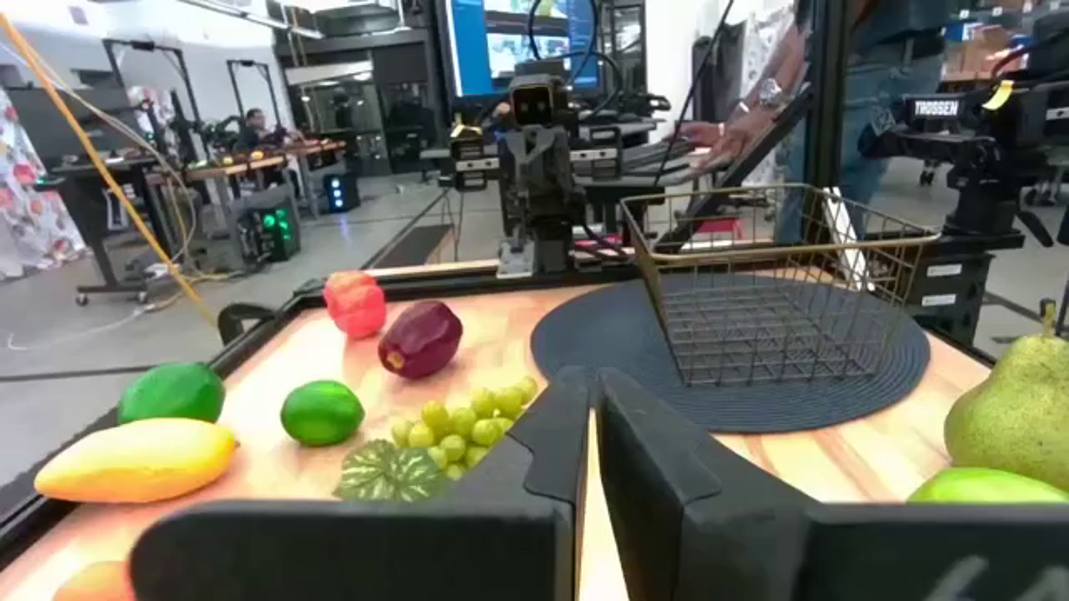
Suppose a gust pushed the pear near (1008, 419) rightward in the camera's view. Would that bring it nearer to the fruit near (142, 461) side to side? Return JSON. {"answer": "no"}
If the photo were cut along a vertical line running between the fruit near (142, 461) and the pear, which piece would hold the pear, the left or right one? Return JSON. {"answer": "right"}
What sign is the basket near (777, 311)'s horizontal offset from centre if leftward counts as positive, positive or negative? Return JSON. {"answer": "negative"}
